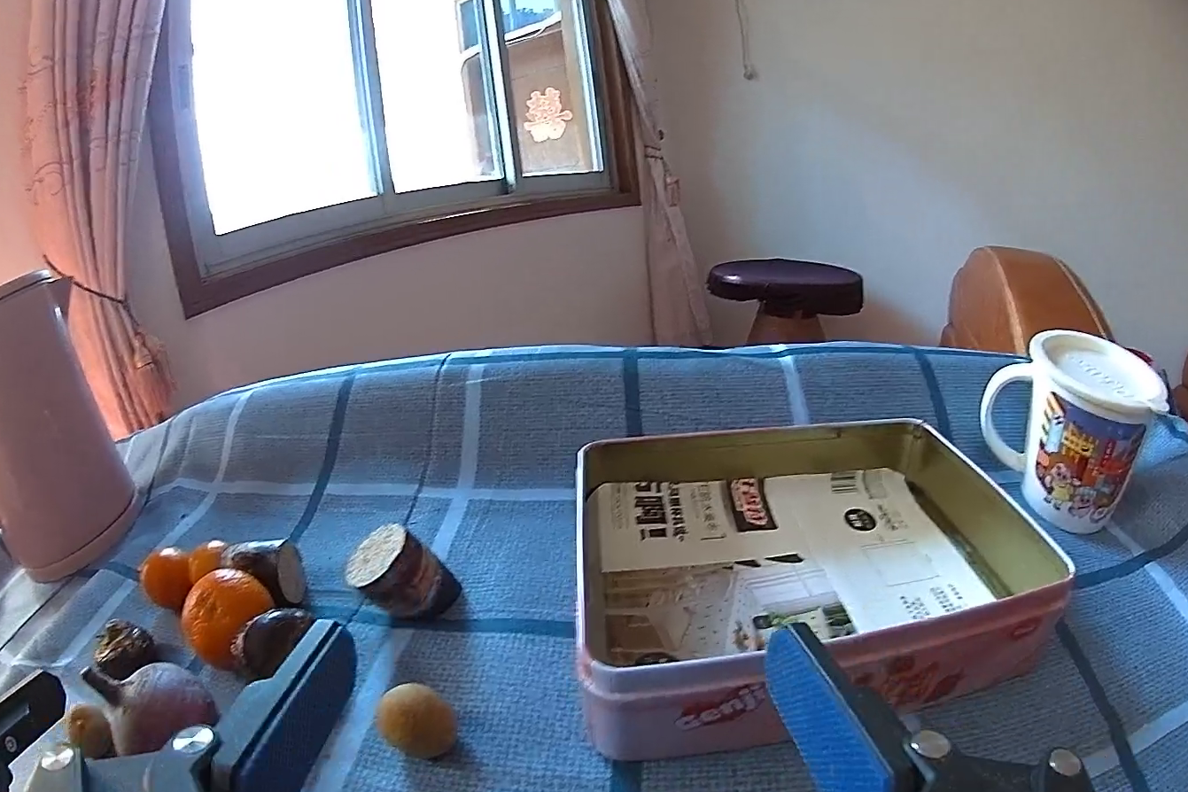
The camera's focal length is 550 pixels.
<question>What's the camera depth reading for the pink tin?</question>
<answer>14.9 cm</answer>
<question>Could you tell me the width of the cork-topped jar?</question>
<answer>5.0 cm</answer>
